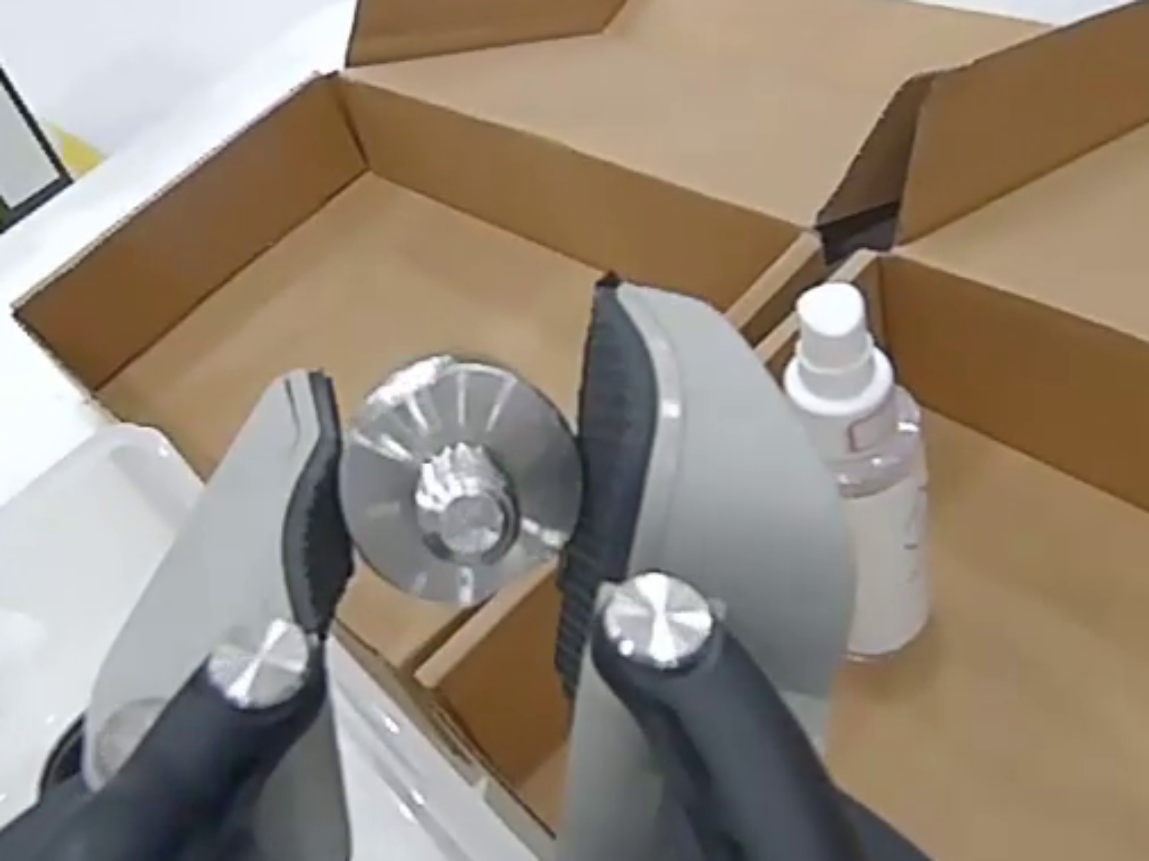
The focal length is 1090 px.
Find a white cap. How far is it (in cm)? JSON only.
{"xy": [834, 375], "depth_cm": 26.3}
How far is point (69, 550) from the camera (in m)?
0.392
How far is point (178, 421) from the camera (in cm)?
53.5
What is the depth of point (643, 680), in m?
0.085
